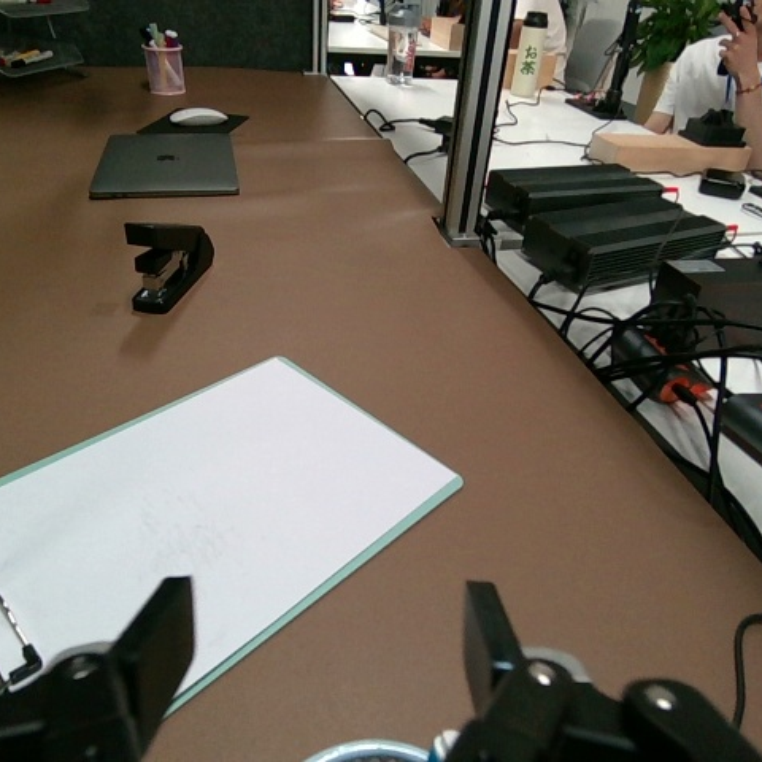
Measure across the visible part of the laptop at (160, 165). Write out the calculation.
True span: about 21.2 cm
Opposite edges: (97, 165), (234, 165)
Span in the image = 234 - 97 = 137 px
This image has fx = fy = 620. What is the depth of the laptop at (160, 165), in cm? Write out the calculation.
Distance from the camera = focal length * true span / span in the image = 620 * 21.2 / 137 = 95.9 cm
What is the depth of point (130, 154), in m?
1.020
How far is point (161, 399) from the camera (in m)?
0.511
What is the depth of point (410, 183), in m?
1.014
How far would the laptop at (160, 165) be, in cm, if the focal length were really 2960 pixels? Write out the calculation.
Distance from the camera = focal length * true span / span in the image = 2960 * 21.2 / 137 = 458.0 cm
